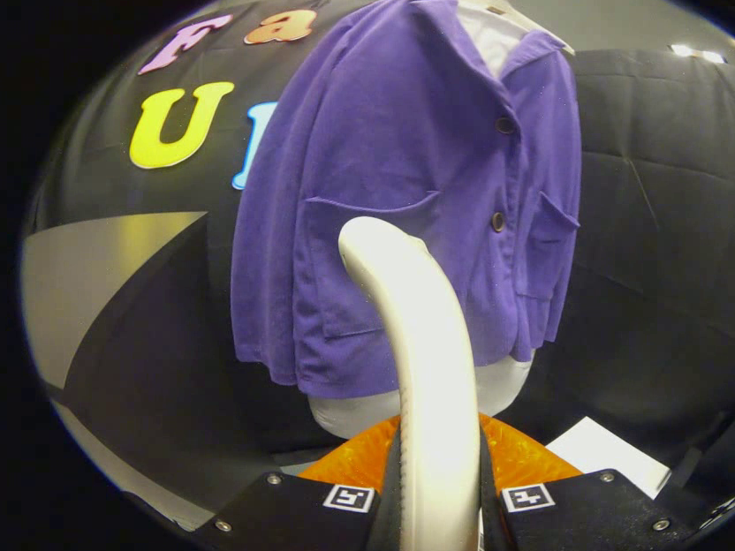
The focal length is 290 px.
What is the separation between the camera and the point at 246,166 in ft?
2.42

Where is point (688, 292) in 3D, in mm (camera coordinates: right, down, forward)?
(699, 28, 339)

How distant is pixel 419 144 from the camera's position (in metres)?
0.25

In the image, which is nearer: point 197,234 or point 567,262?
point 197,234

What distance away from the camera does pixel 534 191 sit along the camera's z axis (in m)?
0.28

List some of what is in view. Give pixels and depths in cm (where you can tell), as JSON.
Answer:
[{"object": "white garment steamer", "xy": [422, 361], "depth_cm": 10.6}, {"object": "white inner garment", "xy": [491, 39]}, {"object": "purple jacket", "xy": [396, 184], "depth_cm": 25.8}]

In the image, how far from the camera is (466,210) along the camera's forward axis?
0.27 metres

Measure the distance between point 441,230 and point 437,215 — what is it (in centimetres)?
1.8

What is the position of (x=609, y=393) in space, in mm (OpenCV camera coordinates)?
(630, 368, 513)

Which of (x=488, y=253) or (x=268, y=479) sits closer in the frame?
(x=268, y=479)

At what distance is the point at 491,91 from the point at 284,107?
21.1 cm

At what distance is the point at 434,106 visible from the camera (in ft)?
0.78

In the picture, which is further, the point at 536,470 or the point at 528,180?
the point at 528,180

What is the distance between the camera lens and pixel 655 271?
42.7cm

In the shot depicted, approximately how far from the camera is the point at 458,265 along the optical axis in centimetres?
28.7

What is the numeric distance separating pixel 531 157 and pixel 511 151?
0.04m

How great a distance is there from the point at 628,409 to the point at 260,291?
2.917ft

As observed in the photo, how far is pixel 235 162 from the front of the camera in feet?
2.36
